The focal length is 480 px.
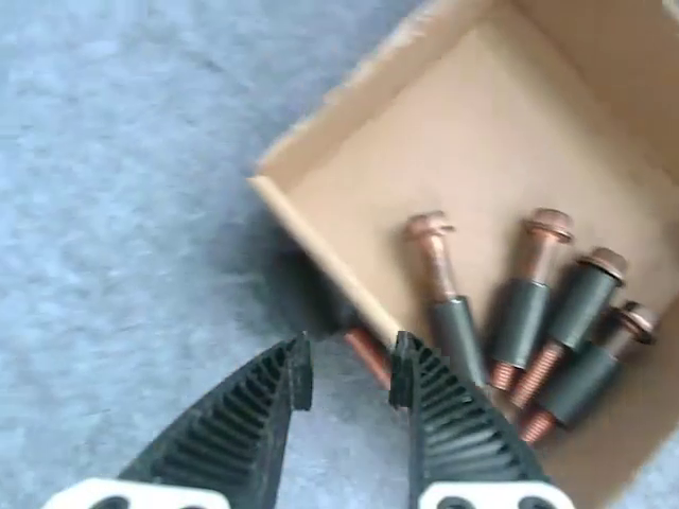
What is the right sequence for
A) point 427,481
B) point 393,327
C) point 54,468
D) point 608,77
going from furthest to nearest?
1. point 608,77
2. point 54,468
3. point 393,327
4. point 427,481

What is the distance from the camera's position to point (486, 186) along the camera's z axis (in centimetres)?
20.5

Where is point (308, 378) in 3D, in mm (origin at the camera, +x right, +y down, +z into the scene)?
(-10, 29, 112)

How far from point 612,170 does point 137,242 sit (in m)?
0.203

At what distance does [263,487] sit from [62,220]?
155mm

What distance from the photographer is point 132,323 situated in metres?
0.188

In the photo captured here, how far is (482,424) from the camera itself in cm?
9.2

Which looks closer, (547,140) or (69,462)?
(69,462)

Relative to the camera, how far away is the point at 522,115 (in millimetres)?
208

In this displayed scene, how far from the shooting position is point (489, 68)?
207mm

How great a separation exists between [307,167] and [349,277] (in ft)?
0.199

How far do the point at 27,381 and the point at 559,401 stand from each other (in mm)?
206

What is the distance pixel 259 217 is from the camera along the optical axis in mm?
196

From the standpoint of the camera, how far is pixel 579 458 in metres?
0.177

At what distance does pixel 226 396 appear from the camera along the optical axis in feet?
0.309

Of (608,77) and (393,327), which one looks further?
(608,77)

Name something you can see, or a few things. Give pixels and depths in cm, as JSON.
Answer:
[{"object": "copper shaft", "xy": [368, 357], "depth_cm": 19.0}]

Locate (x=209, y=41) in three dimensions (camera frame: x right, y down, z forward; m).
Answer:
(-0.059, -0.088, 0.199)
